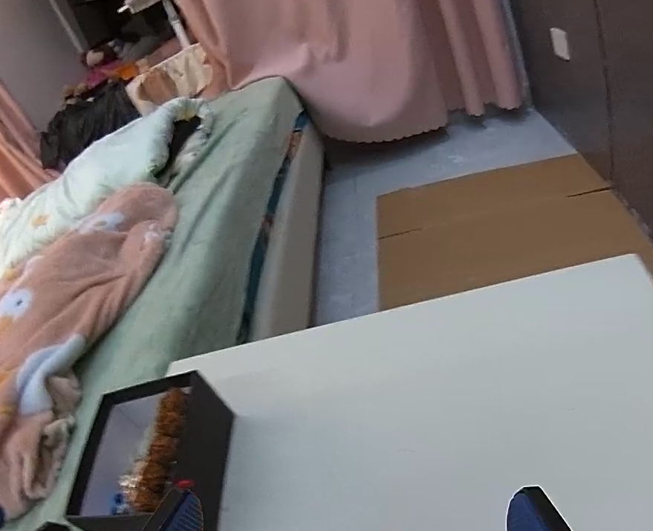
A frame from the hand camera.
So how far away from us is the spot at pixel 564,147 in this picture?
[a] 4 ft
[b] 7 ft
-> [a] 4 ft
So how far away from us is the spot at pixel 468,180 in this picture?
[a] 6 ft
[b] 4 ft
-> [b] 4 ft
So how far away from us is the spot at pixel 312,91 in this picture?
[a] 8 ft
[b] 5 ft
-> [b] 5 ft
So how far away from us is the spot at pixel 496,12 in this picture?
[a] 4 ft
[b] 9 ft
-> [a] 4 ft
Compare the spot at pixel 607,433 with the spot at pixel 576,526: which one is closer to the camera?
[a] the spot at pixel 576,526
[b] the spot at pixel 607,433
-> [a] the spot at pixel 576,526
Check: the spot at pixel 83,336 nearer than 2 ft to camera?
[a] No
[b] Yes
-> [b] Yes
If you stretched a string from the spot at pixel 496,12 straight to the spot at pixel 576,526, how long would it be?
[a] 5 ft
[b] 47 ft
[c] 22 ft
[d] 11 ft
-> [a] 5 ft
